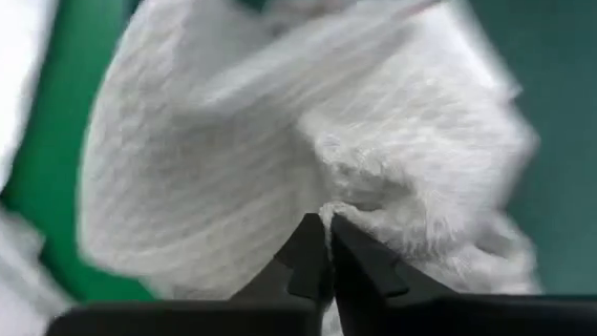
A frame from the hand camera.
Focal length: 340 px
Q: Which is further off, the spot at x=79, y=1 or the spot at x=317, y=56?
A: The more distant is the spot at x=79, y=1.
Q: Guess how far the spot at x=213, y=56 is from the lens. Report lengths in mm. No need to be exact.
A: About 137 millimetres.
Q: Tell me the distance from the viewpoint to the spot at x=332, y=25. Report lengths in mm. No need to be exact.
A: 141 millimetres or so.
